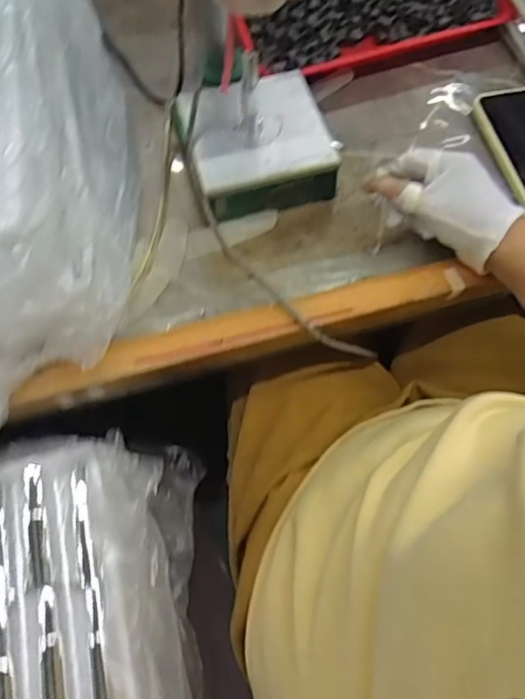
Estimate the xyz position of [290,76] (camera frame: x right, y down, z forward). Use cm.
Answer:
(2.7, -26.2, 51.6)

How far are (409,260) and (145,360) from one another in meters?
0.243

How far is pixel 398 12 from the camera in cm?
58.3

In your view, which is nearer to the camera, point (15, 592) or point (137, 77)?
point (15, 592)

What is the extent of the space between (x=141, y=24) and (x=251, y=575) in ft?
1.938

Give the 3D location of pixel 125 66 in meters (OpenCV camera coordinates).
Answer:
(-0.149, -0.309, 0.580)

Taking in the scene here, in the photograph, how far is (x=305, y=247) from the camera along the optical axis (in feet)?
1.658

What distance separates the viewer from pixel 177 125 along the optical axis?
0.515 m

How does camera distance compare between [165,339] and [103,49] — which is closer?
[165,339]

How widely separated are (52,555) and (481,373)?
383 mm

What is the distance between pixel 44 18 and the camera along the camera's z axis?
18.56 inches

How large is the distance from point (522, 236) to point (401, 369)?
0.617 feet

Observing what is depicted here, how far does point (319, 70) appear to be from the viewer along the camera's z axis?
549 millimetres

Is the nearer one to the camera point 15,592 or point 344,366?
point 15,592

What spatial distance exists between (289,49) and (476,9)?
0.715 feet

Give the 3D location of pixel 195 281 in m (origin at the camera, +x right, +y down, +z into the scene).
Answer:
(-0.059, -0.062, 0.492)

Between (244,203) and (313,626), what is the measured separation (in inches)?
12.49

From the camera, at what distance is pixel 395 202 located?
456 mm

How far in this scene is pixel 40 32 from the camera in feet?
1.501

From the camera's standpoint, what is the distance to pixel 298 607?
38.9cm

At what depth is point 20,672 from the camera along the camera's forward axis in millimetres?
404
